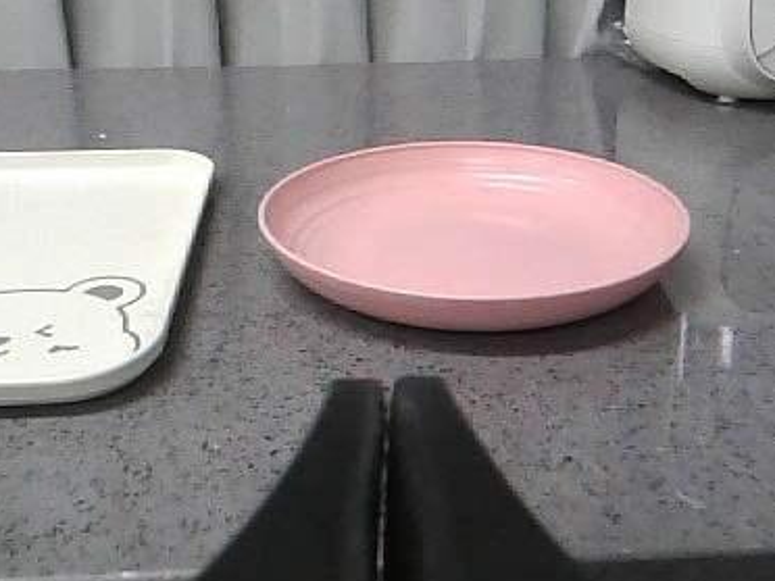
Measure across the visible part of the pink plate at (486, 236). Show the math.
True span ≈ 18.6 cm
Edges: (265, 236), (686, 236)
Span in the image = 686 - 265 = 421 px
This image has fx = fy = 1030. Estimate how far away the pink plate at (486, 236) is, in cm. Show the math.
Distance from the camera = focal length · true span / span in the image = 1030 · 18.6 / 421 = 45.5 cm
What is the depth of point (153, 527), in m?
0.31
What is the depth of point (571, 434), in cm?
35.3
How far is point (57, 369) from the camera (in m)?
0.39
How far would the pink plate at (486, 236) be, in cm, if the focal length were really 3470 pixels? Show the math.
Distance from the camera = focal length · true span / span in the image = 3470 · 18.6 / 421 = 153.3 cm
